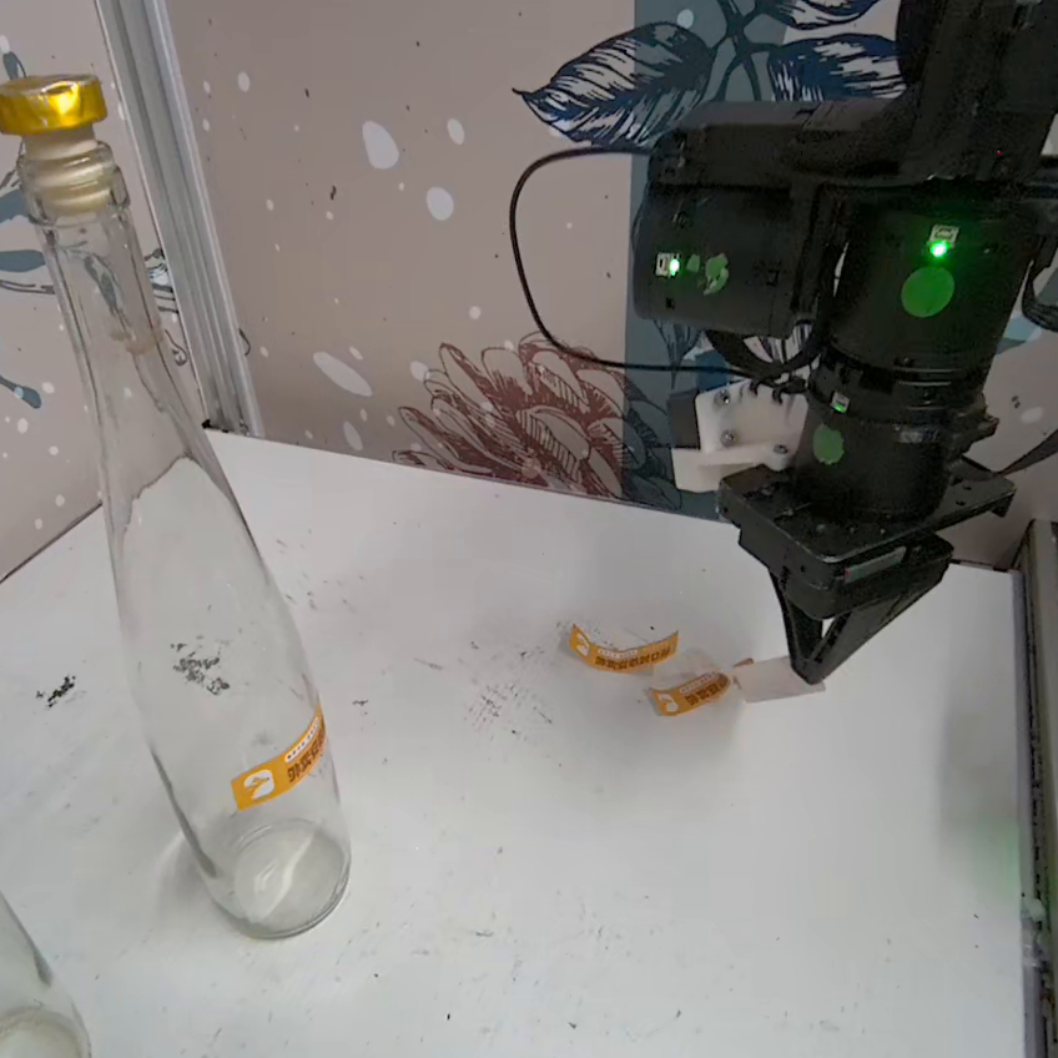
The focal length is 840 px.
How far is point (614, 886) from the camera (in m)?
0.425
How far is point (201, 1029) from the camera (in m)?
0.391
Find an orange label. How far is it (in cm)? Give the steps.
Position in the image: (278, 769)
Edges: (237, 805), (325, 734)
Size in pixels = sqrt((325 - 237)^2 + (805 - 734)^2) = 113 px
Actual size: about 4.6 cm
Depth = focal length * actual size / size in pixels = 840 * 4.6 / 113 = 34.2 cm
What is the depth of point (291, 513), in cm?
71.8
